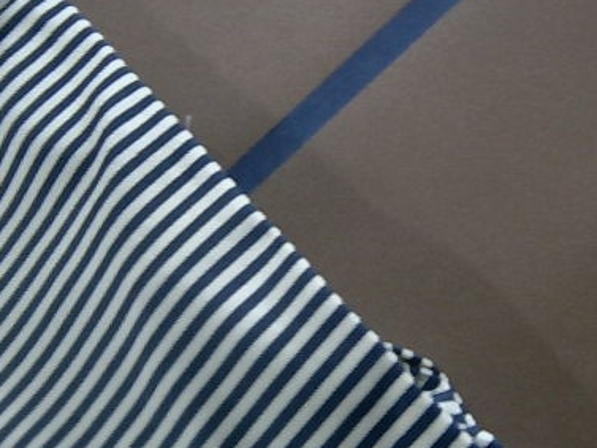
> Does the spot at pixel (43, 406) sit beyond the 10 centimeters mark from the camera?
yes
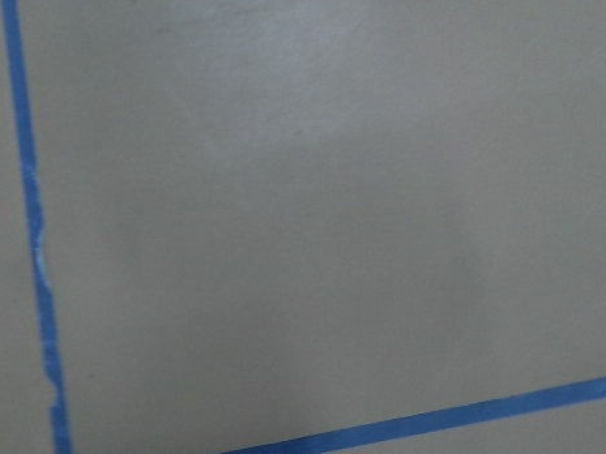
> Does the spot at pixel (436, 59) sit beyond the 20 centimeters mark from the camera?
yes
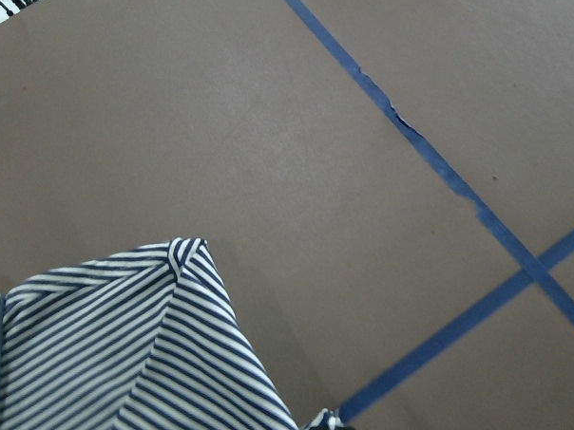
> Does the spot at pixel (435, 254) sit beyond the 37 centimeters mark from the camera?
no
